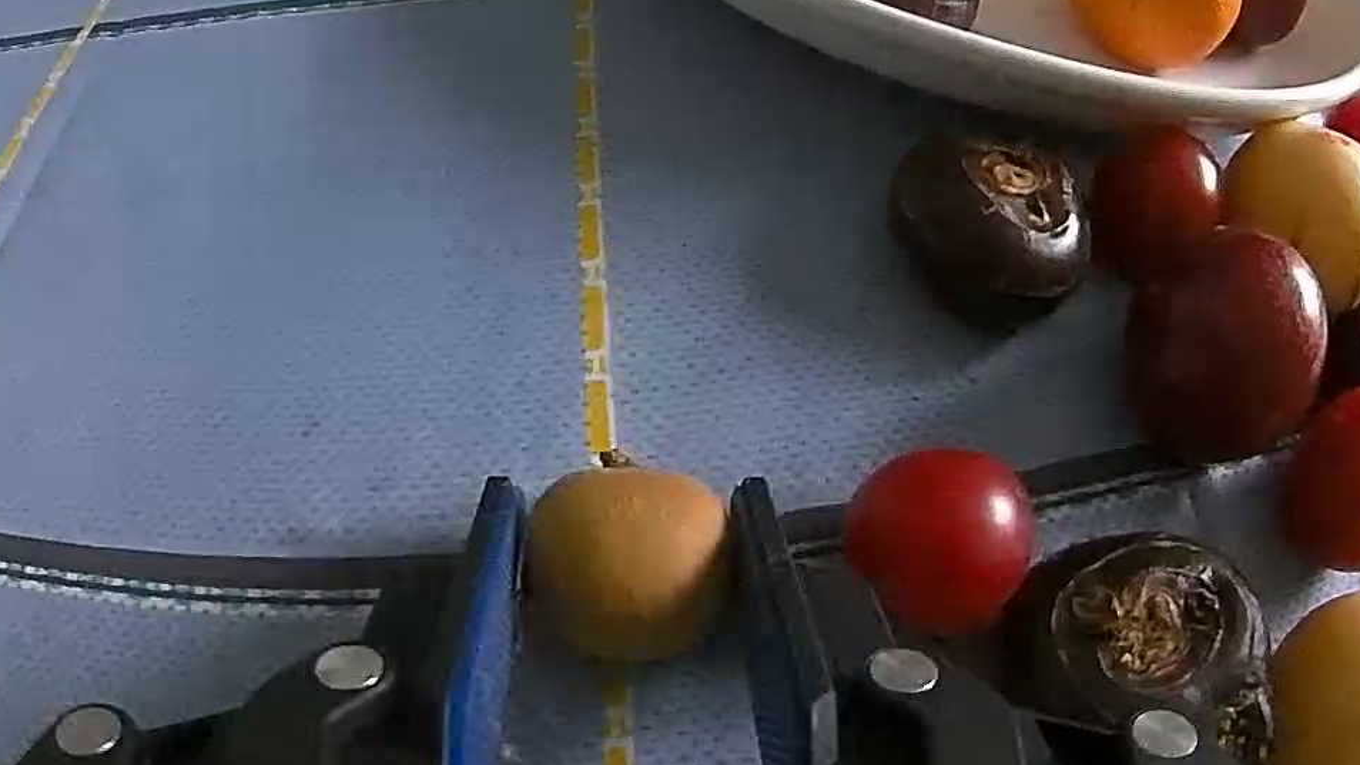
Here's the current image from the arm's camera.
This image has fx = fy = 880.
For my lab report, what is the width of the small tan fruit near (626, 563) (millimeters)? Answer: 27
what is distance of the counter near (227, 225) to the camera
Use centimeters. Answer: 17.5
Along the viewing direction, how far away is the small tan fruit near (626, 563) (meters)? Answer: 0.107
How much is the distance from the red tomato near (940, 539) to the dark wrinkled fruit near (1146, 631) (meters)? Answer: 0.034
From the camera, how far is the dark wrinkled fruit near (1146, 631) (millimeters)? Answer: 97
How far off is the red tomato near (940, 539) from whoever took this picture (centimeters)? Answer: 10.8
